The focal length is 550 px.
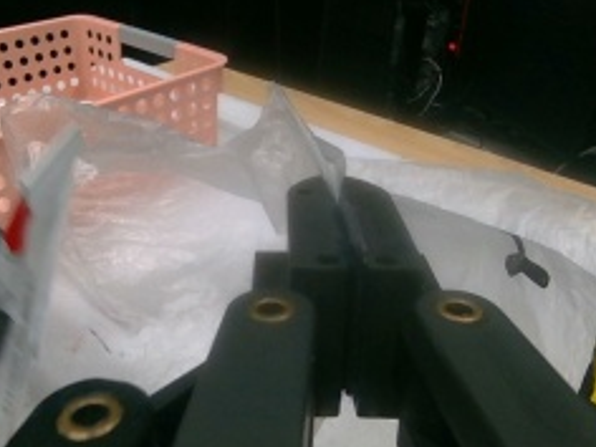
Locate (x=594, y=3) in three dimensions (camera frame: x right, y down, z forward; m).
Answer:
(0.827, -0.613, 1.516)

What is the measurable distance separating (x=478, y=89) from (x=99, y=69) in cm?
165.7

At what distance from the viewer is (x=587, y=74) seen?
1.589 meters

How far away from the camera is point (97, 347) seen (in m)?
0.283

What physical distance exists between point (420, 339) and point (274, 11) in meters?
1.579

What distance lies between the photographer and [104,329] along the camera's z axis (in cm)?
29.3

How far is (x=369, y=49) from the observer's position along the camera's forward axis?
1.679 m

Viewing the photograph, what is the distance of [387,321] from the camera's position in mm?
78

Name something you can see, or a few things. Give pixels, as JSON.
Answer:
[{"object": "crinkled clear plastic bag", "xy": [172, 208]}]

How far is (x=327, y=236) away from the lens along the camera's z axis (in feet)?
0.291

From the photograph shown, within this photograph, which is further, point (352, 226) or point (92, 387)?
point (352, 226)

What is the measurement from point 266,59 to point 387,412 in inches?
62.34

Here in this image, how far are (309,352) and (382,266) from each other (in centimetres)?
1.9

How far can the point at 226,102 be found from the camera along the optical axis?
56.6 cm

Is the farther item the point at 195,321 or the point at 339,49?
the point at 339,49

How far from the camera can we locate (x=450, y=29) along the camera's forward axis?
6.280 feet

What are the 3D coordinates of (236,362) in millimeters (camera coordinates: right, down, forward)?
(-7, 15, 62)

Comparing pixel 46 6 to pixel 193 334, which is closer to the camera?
pixel 193 334
